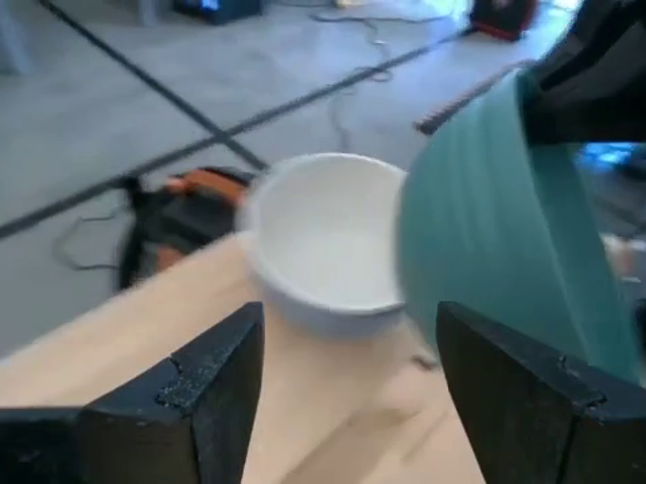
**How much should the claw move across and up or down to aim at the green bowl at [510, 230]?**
Move 5.5 centimetres right and 1.1 centimetres up to align with the green bowl at [510, 230].

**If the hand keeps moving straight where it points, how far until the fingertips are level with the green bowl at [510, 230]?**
Approximately 4.0 centimetres.

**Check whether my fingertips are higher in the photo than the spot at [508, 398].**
Yes.

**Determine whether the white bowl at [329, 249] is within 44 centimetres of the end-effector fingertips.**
Yes

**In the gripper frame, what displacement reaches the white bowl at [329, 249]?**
Using the gripper's own axes, the move from the fingertips to the white bowl at [329, 249] is 0.4 centimetres right, 7.6 centimetres down and 25.8 centimetres forward.

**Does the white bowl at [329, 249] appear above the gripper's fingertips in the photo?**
Yes.

